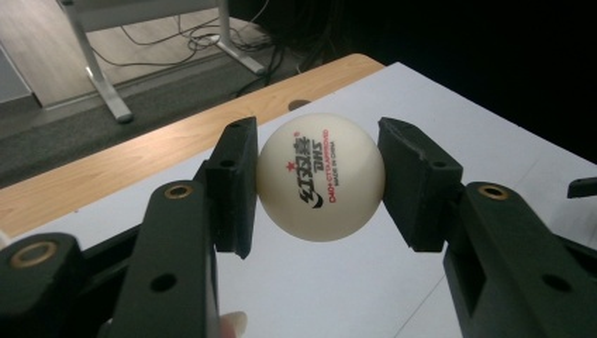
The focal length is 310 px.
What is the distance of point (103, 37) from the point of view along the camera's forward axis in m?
1.995

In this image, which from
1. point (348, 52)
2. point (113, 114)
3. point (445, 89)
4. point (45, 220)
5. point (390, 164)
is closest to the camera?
point (390, 164)

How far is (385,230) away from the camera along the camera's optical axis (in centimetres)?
34.2

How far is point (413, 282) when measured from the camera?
0.303 metres

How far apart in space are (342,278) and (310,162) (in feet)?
0.759

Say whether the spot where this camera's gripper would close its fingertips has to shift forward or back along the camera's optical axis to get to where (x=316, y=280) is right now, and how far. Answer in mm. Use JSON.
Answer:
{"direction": "forward", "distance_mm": 187}

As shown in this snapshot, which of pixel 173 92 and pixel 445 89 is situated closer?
pixel 445 89

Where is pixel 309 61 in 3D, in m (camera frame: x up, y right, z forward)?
(0.583, 0.059, 1.652)

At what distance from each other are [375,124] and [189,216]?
0.441 meters

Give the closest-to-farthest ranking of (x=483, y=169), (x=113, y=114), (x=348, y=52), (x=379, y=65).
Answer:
(x=483, y=169) → (x=379, y=65) → (x=113, y=114) → (x=348, y=52)

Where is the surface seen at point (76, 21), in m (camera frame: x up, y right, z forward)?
(0.668, -1.004, 1.373)

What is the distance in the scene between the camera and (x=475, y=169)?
1.408 feet

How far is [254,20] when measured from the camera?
6.370ft

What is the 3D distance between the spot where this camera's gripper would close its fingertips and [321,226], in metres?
0.025

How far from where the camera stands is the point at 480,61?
1103 mm

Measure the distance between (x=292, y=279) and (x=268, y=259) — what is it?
0.031 m

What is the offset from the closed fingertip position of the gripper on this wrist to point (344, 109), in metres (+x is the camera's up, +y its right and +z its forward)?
(0.093, 0.070, 0.389)

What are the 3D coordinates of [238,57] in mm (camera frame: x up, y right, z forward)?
(708, -377, 1928)

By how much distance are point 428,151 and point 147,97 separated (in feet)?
5.755

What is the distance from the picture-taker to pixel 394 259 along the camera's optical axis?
0.318 meters

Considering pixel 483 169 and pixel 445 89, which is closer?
pixel 483 169

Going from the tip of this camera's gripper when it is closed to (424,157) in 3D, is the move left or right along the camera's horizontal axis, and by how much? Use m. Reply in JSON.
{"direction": "right", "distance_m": 0.030}

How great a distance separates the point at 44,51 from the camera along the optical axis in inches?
71.04

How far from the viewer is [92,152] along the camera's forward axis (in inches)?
50.94

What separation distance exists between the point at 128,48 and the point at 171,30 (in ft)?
1.182

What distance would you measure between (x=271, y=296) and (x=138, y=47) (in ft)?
7.029

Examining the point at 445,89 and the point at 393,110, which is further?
the point at 445,89
